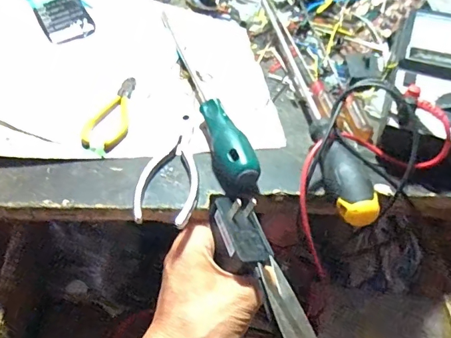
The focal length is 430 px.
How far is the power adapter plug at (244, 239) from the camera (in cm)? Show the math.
Opposite edges: (238, 199), (238, 274)
True size across the line of sight: about 5.5 cm
Apparent size = 274 - 199 = 75 px
Distance from the camera = focal length * true size / apparent size = 430 * 5.5 / 75 = 31.5 cm
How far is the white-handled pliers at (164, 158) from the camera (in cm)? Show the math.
Opposite edges: (194, 114), (178, 229)
True size across the line of sight: about 9.4 cm
Apparent size = sqrt((194 - 178)^2 + (229 - 114)^2) = 116 px
Distance from the camera = focal length * true size / apparent size = 430 * 9.4 / 116 = 34.8 cm
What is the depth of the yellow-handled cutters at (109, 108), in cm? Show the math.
Opposite edges: (135, 84), (81, 143)
True size across the line of sight: about 7.5 cm
Apparent size = sqrt((135 - 81)^2 + (143 - 84)^2) = 80 px
Distance from the camera = focal length * true size / apparent size = 430 * 7.5 / 80 = 40.3 cm
